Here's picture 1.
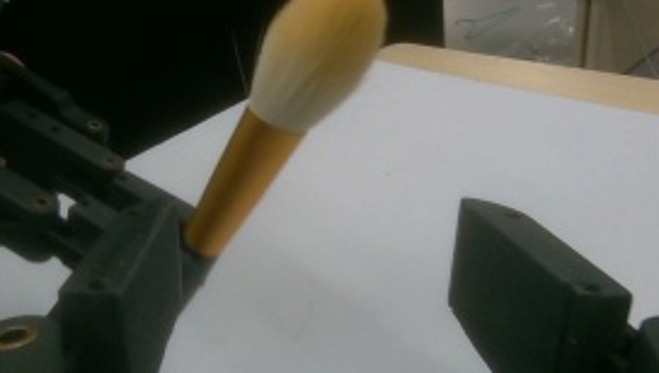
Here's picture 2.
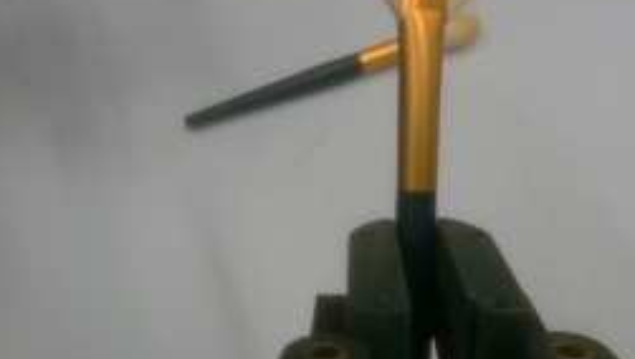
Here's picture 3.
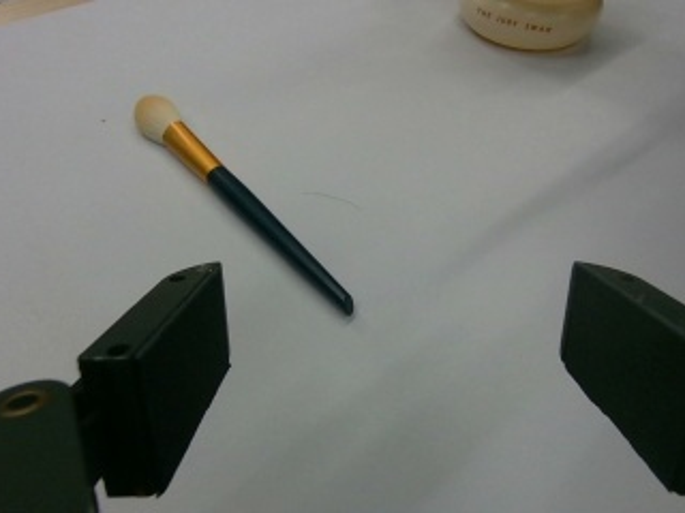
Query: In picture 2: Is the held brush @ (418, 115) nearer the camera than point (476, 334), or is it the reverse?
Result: Point (476, 334) is closest.
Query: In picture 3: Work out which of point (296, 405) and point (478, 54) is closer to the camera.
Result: Point (296, 405) sits closer.
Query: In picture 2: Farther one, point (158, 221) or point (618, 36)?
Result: Farther: point (618, 36)
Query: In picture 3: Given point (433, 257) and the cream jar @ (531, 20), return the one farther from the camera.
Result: The cream jar @ (531, 20), it's more distant.
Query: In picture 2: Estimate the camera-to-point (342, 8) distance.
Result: It's about 35.9 centimetres away.
